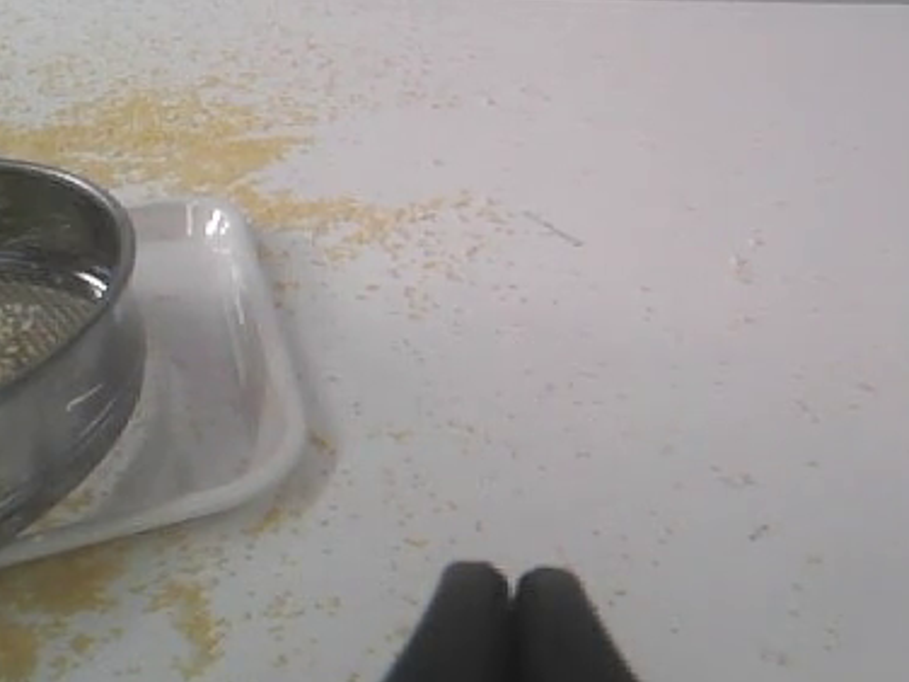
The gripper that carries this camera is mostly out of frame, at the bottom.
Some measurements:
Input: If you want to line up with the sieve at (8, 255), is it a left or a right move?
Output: left
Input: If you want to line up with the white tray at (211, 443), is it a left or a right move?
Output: left
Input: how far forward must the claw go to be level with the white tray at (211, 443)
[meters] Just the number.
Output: 0.252
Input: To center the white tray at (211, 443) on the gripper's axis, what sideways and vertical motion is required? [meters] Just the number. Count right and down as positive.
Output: [-0.095, 0.098]
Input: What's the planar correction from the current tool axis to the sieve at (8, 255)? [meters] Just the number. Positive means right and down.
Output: [-0.185, 0.058]
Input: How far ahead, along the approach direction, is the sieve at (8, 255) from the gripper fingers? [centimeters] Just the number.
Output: 33.2
